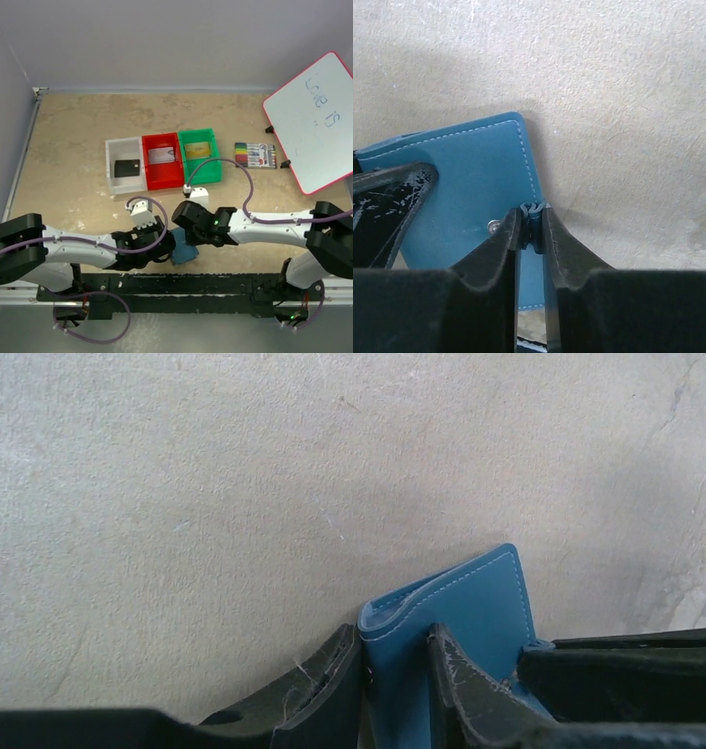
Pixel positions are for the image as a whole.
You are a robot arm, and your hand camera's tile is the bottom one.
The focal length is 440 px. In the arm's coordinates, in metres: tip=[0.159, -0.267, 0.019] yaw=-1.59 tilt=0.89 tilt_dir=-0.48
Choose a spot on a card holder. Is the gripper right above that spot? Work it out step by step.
Card holder: at (480, 608)
Going straight down, the gripper lands at: (394, 634)
Offset right in the picture ≈ 0.034 m
Offset up in the picture ≈ 0.007 m
Picture right, in the arm's axes = (cos(yaw), sin(yaw)) = (cos(-1.59), sin(-1.59)) = (-0.019, -1.000)
Picture up, in the arm's axes = (-sin(yaw), cos(yaw)) = (1.000, -0.019)
Move = offset right × picture right + offset up × picture up = 0.034 × (-0.019, -1.000) + 0.007 × (1.000, -0.019) = (0.006, -0.034) m
New position = tip + move = (0.159, -0.267) + (0.006, -0.034) = (0.165, -0.301) m
Distance to move = √(0.006² + (-0.034)²) = 0.035 m
Lined up (within 0.02 m)? 0.035 ≥ 0.02, so no
